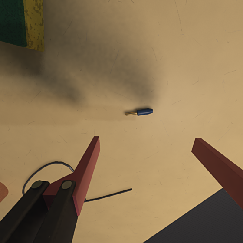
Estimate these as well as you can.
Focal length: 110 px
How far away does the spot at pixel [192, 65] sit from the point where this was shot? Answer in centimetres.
~14.6 cm
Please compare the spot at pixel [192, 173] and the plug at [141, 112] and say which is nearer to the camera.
the plug at [141, 112]
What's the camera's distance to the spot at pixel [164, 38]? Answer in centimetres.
~13.4 cm
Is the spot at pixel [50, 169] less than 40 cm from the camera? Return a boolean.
true
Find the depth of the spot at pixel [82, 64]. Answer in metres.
~0.146 m
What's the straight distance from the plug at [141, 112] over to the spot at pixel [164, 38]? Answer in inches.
~3.7 in
